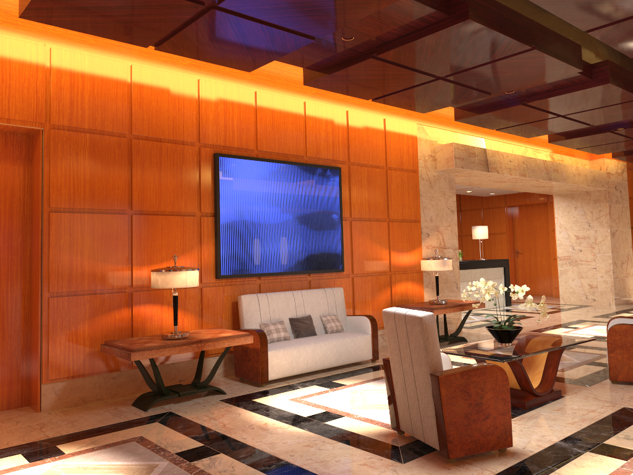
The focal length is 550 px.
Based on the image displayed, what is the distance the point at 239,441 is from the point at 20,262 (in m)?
2.88

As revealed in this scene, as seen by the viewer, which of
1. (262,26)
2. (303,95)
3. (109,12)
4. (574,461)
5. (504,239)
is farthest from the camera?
(504,239)

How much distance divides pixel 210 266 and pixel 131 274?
2.98ft

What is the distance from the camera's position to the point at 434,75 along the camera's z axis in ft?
19.9

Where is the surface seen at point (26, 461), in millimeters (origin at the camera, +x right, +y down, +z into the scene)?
(-2006, 1700, 3795)

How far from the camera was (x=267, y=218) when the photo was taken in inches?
266

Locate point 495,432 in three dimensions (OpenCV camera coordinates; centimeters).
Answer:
(118, 143, 363)

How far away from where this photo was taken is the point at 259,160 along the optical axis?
6.74m

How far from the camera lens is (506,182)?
440 inches

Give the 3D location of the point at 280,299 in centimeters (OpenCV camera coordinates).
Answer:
(-42, 100, 653)

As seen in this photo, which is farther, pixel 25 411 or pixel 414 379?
pixel 25 411

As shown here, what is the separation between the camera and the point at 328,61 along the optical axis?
572cm

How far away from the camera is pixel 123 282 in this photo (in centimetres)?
558

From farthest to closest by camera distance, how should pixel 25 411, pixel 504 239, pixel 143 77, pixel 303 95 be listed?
pixel 504 239 → pixel 303 95 → pixel 143 77 → pixel 25 411

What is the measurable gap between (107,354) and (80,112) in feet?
7.90

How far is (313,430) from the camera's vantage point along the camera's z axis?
14.0ft

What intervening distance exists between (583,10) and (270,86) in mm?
3792

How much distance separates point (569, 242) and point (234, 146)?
10280mm

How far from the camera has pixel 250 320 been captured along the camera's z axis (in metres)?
6.21

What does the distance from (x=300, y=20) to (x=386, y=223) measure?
14.2ft

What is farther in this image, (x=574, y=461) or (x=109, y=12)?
(x=109, y=12)

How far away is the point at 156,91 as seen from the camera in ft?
19.6
